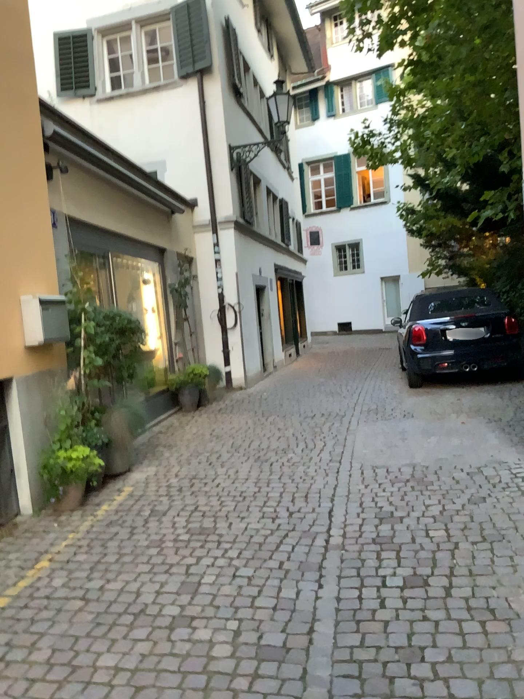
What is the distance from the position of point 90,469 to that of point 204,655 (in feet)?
7.47

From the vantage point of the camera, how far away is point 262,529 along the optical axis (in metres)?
3.60

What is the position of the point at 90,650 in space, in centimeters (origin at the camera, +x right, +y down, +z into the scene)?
(-71, 128, 242)

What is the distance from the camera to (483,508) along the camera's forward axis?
3588mm

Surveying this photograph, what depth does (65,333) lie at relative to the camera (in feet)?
15.0

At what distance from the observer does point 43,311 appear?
4363 millimetres

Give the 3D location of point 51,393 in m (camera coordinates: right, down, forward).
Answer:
(-1.57, 0.39, 4.39)

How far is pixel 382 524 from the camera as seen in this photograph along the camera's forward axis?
11.5ft

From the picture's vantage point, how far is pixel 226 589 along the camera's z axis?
9.30 ft

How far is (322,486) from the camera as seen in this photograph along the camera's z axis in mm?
4398

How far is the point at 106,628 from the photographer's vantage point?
2.58 meters

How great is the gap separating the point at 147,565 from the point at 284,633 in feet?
3.44

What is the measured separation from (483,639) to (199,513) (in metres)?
2.14

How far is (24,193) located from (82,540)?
8.26ft

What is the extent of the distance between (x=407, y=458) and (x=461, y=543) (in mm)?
1751

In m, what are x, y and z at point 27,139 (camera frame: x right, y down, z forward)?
(-1.75, -1.51, 4.36)

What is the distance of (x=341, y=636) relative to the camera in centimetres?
238
